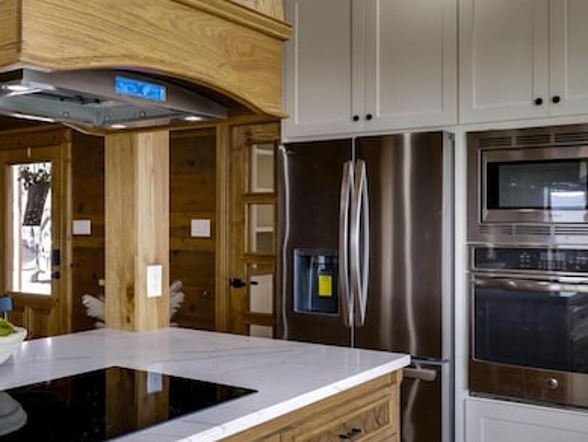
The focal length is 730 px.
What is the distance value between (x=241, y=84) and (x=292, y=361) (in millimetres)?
767

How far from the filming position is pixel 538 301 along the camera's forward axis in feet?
10.2

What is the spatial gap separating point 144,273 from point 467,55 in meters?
1.74

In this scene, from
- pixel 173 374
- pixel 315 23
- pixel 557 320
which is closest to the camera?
pixel 173 374

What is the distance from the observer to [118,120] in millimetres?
2105

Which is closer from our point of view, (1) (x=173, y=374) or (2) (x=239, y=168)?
(1) (x=173, y=374)

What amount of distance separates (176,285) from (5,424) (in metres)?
3.56

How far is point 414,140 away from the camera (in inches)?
129

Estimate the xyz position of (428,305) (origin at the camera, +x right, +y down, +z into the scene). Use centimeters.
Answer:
(58, 37, 327)

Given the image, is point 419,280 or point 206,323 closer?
point 419,280

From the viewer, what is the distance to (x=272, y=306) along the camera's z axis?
4482 millimetres

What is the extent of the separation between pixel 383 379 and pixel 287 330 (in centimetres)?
150

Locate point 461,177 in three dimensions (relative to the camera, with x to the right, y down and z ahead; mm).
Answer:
(729, -189, 3285)

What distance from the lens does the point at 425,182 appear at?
3.26m

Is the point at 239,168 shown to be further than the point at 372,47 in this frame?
Yes

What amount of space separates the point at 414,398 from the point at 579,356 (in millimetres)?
707

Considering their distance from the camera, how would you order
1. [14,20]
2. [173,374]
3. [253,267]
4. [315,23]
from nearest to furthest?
1. [14,20]
2. [173,374]
3. [315,23]
4. [253,267]

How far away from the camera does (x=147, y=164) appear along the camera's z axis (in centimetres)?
251

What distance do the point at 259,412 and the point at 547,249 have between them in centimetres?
195

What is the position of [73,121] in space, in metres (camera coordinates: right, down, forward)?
(-0.63, -0.28, 2.03)

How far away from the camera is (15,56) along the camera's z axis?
4.06 ft

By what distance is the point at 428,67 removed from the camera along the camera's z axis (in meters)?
3.38

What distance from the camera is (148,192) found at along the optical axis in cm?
252
